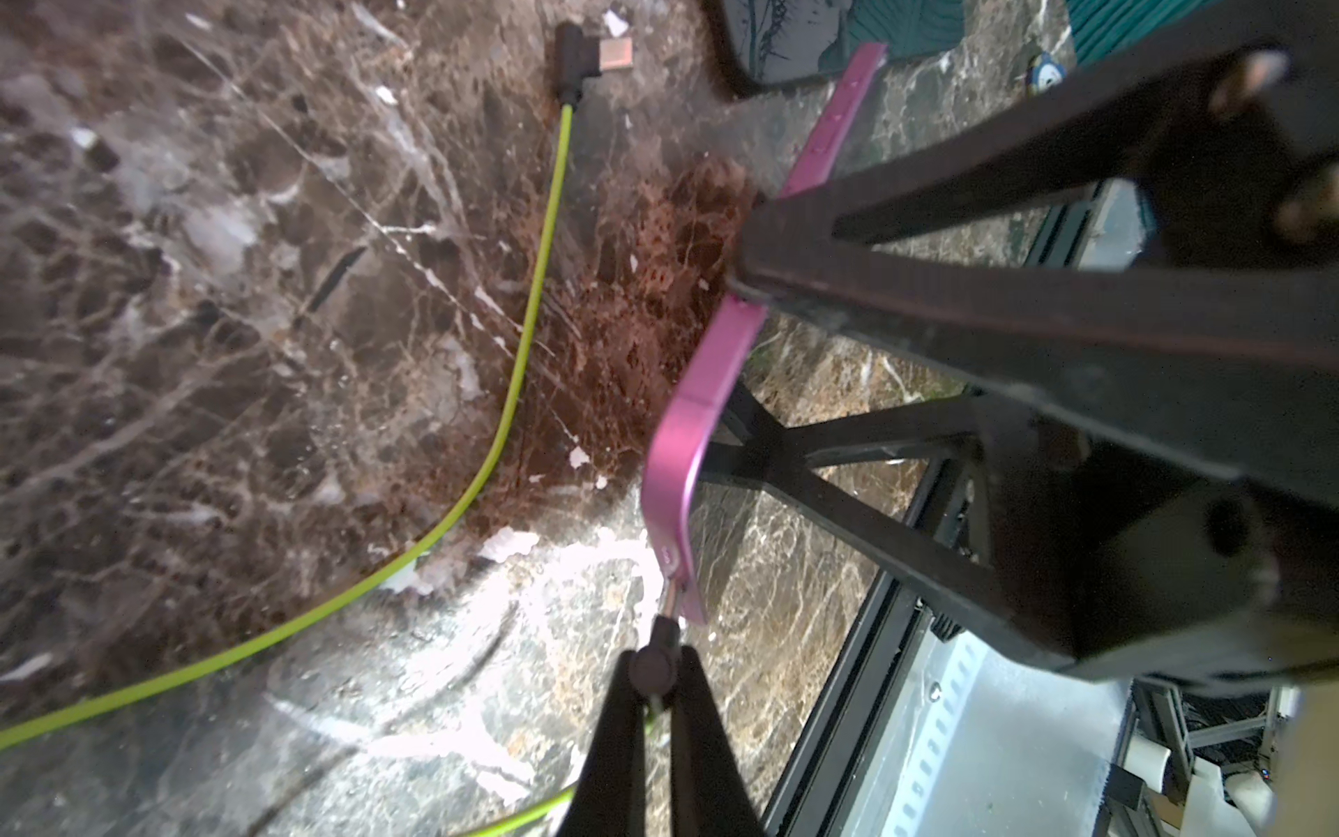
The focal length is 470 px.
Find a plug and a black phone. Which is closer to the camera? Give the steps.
Plug: pixel (583, 56), depth: about 12.0 cm
Black phone: pixel (792, 42), depth: about 16.3 cm
Comparison: 12.0 < 16.3
Closer to the camera: plug
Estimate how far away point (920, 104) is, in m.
0.22
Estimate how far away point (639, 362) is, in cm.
14.5
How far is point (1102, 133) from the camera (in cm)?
6.7
